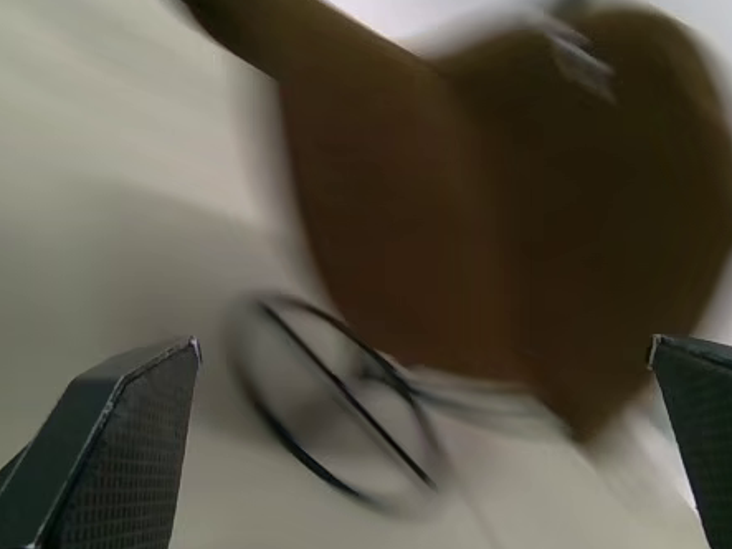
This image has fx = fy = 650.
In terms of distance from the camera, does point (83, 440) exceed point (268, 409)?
nope

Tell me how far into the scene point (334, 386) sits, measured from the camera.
~11.8 inches

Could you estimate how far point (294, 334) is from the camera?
~12.1 inches

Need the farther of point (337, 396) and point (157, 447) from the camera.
point (337, 396)

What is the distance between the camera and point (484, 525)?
~12.1 inches

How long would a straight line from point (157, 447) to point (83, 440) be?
~0.7 inches

